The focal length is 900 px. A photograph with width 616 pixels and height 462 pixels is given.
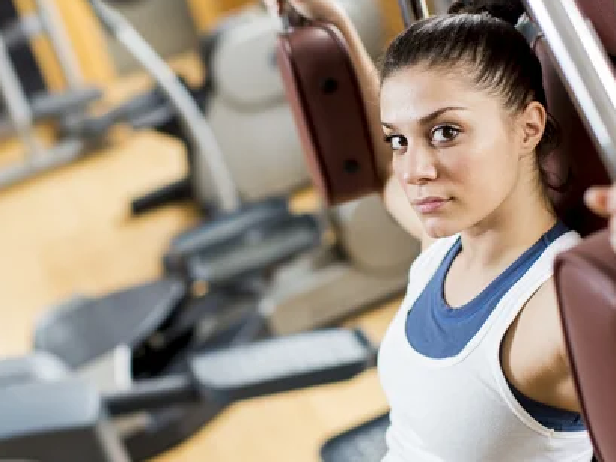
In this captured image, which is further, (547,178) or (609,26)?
(547,178)

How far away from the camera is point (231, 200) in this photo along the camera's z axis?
10.4 feet

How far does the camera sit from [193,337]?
2800 millimetres

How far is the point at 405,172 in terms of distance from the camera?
886 millimetres

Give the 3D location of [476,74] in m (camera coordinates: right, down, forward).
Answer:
(0.17, -0.15, 0.88)

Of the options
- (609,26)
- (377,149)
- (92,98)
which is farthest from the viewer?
(92,98)

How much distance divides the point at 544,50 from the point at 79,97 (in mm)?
3799

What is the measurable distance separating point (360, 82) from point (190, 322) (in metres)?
1.76

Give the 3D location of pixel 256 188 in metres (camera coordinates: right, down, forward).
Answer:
(-0.20, -0.16, 3.49)

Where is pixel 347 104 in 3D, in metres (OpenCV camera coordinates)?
(0.05, -0.17, 1.19)

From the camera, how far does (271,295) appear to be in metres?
2.79

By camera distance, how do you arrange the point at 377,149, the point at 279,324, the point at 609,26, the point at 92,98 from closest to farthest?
the point at 609,26
the point at 377,149
the point at 279,324
the point at 92,98

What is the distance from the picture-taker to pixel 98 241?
12.5 feet

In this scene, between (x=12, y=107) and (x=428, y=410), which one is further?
(x=12, y=107)

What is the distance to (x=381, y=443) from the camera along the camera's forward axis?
5.71 feet

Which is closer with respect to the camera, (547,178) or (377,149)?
(547,178)

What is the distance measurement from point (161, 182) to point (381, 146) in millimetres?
3040

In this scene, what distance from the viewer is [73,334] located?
2.78 meters

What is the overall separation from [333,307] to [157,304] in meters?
0.55

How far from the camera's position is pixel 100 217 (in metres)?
4.04

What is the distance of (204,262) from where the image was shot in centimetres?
284

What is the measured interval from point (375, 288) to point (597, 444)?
7.14 ft

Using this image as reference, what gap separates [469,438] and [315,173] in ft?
1.48
